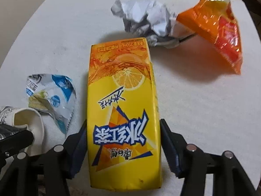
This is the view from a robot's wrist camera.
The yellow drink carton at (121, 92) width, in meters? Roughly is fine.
0.06 meters.
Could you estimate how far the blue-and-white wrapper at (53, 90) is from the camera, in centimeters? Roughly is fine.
13 centimeters.
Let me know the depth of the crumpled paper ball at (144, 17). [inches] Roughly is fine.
5 inches.
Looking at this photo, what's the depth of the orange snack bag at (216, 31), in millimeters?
104 millimeters.
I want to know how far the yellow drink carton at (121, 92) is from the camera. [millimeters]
107 millimeters.
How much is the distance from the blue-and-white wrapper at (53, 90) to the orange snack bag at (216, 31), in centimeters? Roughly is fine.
18 centimeters.
